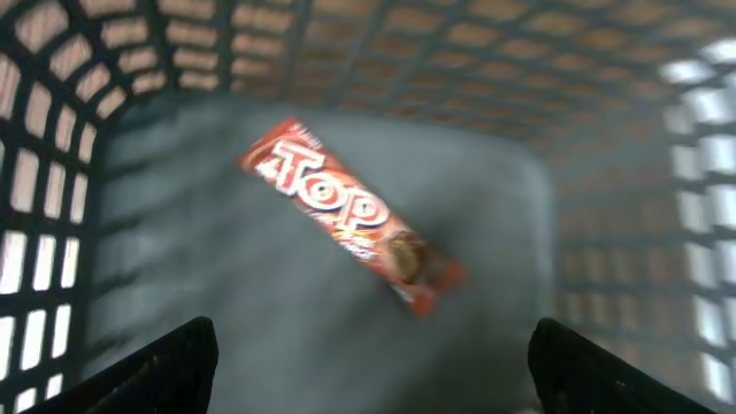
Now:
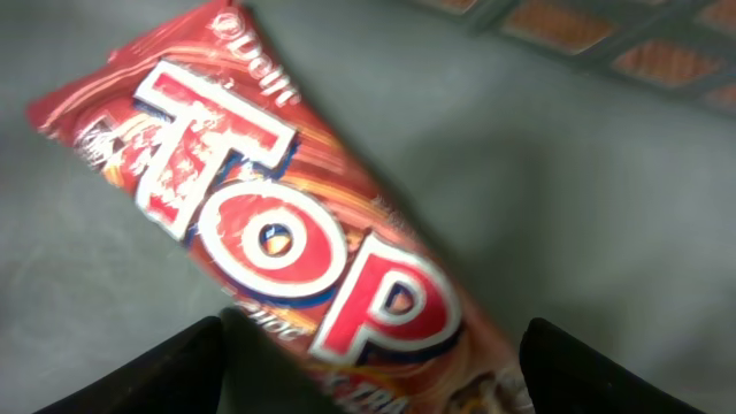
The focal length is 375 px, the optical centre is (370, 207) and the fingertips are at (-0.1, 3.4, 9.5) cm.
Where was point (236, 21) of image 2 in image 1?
[301, 124]
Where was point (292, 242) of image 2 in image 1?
[328, 191]
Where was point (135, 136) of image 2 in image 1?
[274, 165]
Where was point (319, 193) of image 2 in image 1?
[334, 175]
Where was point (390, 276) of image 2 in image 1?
[362, 200]
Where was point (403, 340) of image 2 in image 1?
[369, 221]
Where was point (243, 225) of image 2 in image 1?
[311, 188]
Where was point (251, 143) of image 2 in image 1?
[311, 162]
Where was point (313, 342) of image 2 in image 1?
[338, 223]
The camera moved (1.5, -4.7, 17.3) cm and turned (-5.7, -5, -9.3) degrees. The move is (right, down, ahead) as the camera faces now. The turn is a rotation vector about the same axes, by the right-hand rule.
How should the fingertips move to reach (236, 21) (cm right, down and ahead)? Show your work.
Same point in image 1: (301, 124)
Lens distortion: small
Without the rotation = (301, 124) rotated by (5.7, 5, 9.3) degrees = (350, 77)
Parallax in x = 350 - 236 = 114 px
Pixels from centre = 350 - 370 = -20 px
Depth = (focal length × move right - pixels from centre × move ahead) / parallax = (375 × 1.5 - (-20) × 17.3) / 114 = (562.5 - (-346)) / 114 = 908.5 / 114 = 8.0 cm
Right of the camera = (x - centre x) × depth / focal length = (236 - 370) × 8.0 / 375 = -2.9 cm
Down from the camera = (y - centre y) × depth / focal length = (21 - 207) × 8.0 / 375 = -4.0 cm
From the fingertips = (right, down, depth) - fingertips = (-2.9, -4.0, 8.0) - (-0.1, 3.4, 9.5) = (-2.8, -7.4, -1.5) cm
Is that point where the fingertips would close? no
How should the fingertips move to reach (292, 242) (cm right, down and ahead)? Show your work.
Same point in image 1: (328, 191)
Lens distortion: small
Without the rotation = (328, 191) rotated by (5.7, 5, 9.3) degrees = (367, 150)
Parallax in y = 150 - 242 = -92 px
Pixels from centre = 150 - 207 = -57 px
Depth = (focal length × move down - pixels from centre × move ahead) / parallax = (375 × (-4.7) - (-57) × 17.3) / (-92) = (-1762.5 - (-986.1)) / (-92) = -776.4 / (-92) = 8.4 cm
Right of the camera = (x - centre x) × depth / focal length = (292 - 370) × 8.4 / 375 = -1.7 cm
Down from the camera = (y - centre y) × depth / focal length = (242 - 207) × 8.4 / 375 = 0.8 cm
From the fingertips = (right, down, depth) - fingertips = (-1.7, 0.8, 8.4) - (-0.1, 3.4, 9.5) = (-1.6, -2.6, -1.1) cm
Is that point where the fingertips would close? no
